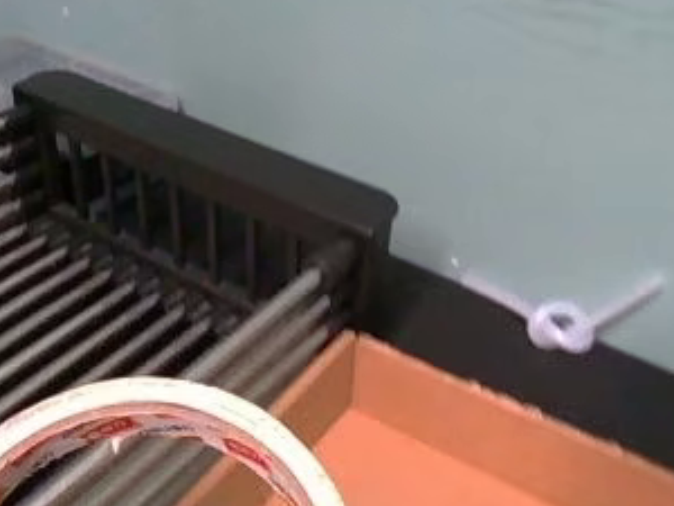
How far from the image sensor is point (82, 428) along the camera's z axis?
0.19 meters

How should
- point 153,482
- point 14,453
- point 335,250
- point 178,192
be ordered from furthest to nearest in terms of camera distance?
point 178,192 → point 335,250 → point 153,482 → point 14,453

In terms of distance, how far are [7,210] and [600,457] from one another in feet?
1.01

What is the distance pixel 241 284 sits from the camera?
41.7cm

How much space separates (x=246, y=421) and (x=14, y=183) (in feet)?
1.01

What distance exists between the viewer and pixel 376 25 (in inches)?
16.60

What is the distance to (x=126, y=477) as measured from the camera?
0.27m

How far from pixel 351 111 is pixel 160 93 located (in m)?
0.14

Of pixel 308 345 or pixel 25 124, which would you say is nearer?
pixel 308 345

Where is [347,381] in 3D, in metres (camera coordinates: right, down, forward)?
(0.004, 0.053, 0.367)

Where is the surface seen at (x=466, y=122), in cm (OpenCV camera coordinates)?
(6.0, -6.1, 41.7)

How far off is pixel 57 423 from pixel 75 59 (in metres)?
0.42

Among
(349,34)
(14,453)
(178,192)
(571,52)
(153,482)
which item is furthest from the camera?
(349,34)

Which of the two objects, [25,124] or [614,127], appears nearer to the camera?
[614,127]

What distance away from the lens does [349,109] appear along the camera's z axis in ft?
1.50

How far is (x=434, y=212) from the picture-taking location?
0.45m

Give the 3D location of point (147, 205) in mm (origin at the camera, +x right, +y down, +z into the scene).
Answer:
(-91, -23, 422)

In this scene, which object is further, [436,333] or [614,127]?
[436,333]

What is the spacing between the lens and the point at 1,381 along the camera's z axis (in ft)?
1.21

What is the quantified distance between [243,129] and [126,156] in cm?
11.1

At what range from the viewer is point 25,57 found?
561 mm

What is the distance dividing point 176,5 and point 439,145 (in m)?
0.18

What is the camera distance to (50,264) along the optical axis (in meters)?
0.44
